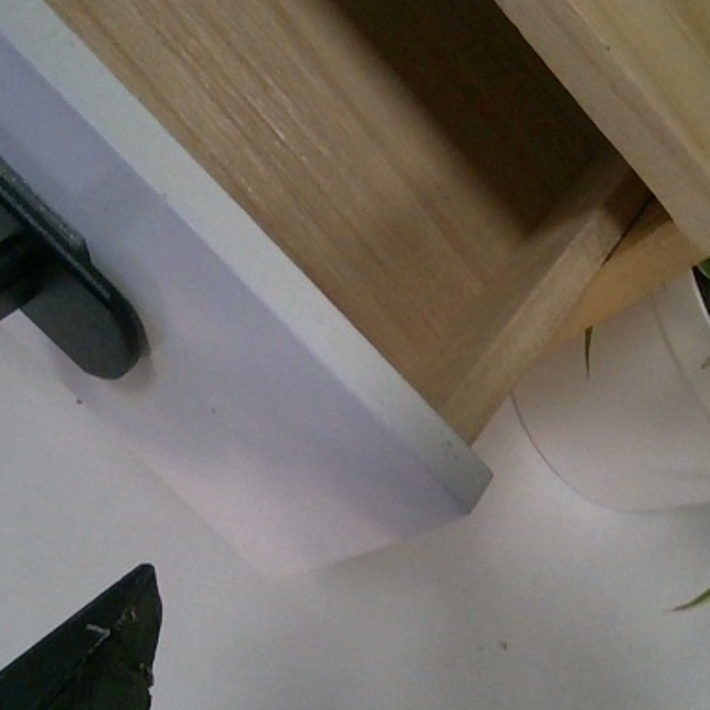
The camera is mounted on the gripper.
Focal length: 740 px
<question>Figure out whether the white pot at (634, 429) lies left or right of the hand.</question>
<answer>Right</answer>
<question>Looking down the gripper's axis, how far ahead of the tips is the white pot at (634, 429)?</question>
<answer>Roughly 213 millimeters</answer>
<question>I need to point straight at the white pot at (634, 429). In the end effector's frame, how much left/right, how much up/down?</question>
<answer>102 millimeters to the right / 103 millimeters down</answer>
